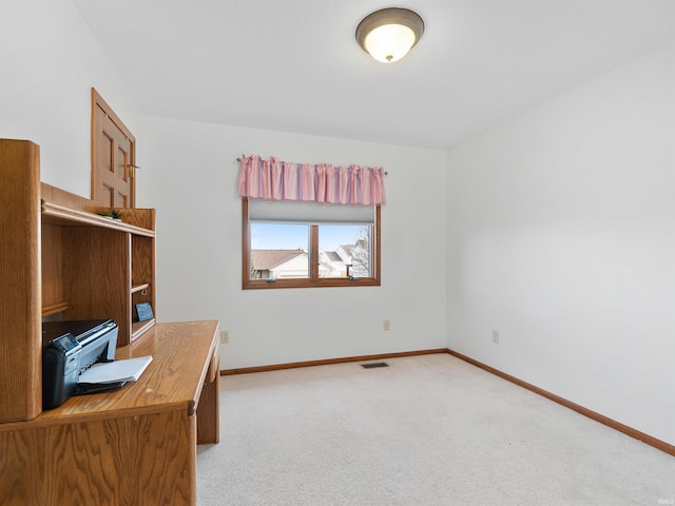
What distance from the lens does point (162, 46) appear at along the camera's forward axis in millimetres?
2025

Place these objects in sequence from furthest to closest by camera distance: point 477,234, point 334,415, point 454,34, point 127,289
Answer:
point 477,234 → point 334,415 → point 454,34 → point 127,289

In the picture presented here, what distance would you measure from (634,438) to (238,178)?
12.3ft

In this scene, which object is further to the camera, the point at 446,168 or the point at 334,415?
the point at 446,168

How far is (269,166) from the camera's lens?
3.29 metres

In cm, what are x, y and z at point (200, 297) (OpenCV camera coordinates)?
(-135, 44, 315)

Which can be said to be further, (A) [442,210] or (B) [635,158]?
(A) [442,210]

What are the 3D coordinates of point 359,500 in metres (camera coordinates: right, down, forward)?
(0.11, 1.21, 1.57)

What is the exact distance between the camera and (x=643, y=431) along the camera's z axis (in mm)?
2072

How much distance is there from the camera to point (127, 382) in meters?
1.06

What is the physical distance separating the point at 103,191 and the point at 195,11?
1.23 metres

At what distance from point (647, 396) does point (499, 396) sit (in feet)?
3.11

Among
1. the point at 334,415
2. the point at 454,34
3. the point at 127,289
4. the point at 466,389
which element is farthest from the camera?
the point at 466,389

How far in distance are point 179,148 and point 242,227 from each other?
3.12 ft

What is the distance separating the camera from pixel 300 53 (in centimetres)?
207

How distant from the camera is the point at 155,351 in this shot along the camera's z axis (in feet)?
4.75

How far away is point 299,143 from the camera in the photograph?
3447mm

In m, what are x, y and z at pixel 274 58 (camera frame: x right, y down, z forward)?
(-0.42, -1.30, 2.14)

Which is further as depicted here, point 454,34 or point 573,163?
point 573,163

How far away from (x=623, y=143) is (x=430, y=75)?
1.40m

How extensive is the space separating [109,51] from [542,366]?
4.02 meters

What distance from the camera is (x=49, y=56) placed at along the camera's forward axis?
145 cm

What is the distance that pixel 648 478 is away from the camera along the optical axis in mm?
1728
